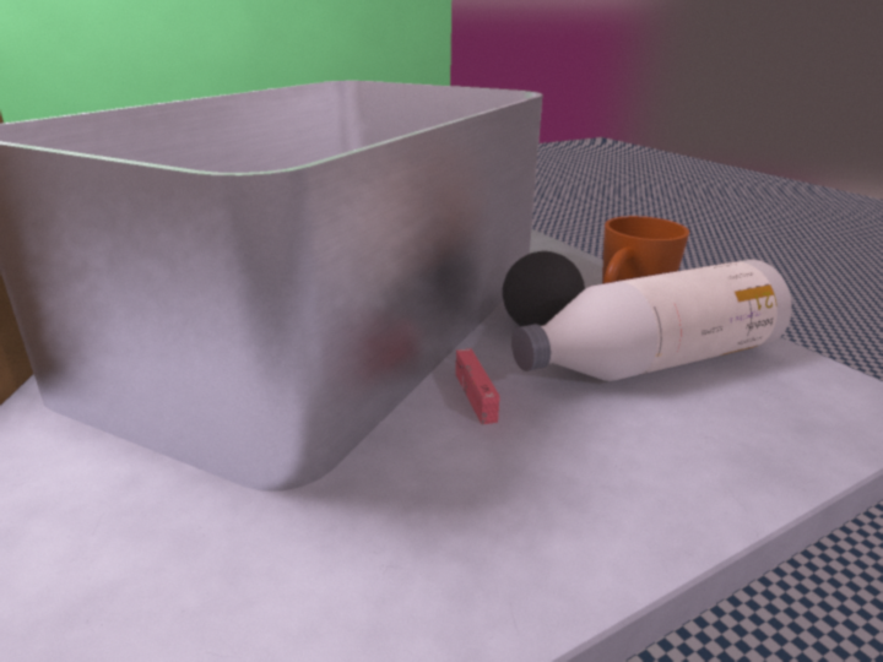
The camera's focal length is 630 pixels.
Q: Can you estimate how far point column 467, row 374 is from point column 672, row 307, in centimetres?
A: about 14.7 cm
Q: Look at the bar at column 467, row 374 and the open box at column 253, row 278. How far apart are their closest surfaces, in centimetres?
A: about 1.7 cm
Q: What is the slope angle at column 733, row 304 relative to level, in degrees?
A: about 55 deg
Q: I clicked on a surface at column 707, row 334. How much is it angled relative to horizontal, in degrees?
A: about 84 deg
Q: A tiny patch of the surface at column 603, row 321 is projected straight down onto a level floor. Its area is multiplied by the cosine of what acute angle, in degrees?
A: about 48 deg
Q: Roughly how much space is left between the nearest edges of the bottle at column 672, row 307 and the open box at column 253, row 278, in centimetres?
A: about 5.5 cm
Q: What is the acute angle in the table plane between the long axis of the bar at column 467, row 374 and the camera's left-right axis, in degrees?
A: about 76 deg
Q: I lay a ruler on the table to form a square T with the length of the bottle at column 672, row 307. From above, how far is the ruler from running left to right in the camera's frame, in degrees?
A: about 66 deg
